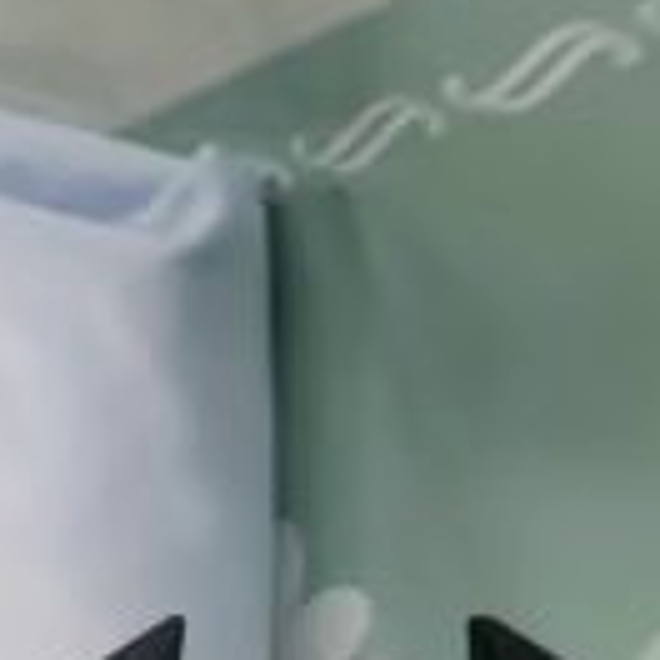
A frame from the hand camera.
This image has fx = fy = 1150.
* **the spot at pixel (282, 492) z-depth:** 25 cm
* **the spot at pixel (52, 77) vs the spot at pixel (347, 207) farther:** the spot at pixel (52, 77)
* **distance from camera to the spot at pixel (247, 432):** 25 cm
